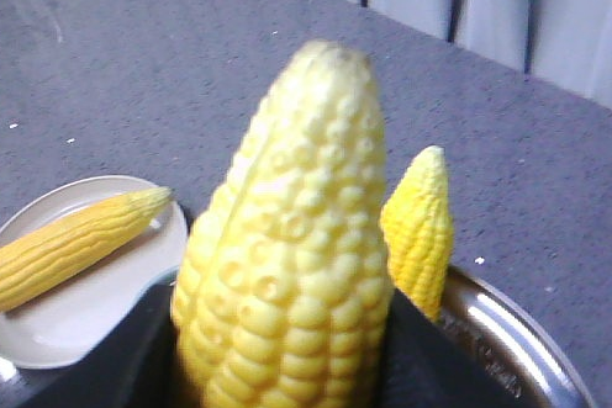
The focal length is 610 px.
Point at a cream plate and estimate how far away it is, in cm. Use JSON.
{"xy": [53, 329], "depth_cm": 51.1}
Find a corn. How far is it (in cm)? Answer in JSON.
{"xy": [21, 270], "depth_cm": 51.1}
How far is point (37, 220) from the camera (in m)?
0.59
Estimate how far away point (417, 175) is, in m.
0.30
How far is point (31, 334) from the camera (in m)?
0.51
